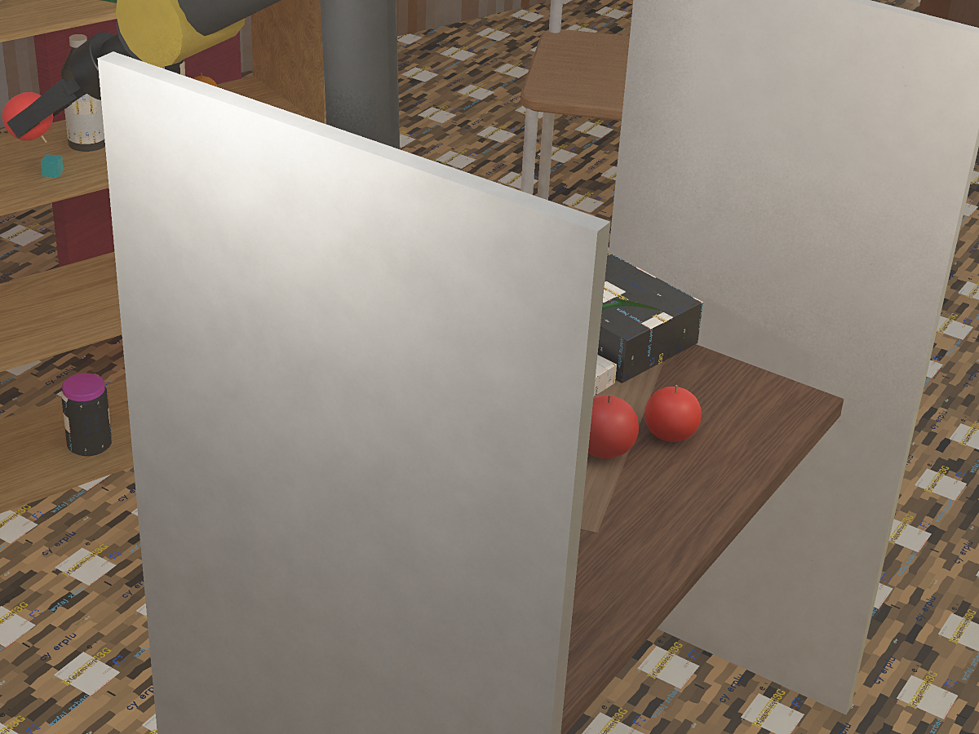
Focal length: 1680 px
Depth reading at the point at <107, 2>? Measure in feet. 9.2 ft
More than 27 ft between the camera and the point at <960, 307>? No
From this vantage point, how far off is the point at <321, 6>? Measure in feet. 5.6 ft
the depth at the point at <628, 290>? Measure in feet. 7.2 ft
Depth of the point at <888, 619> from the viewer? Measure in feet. 9.8 ft
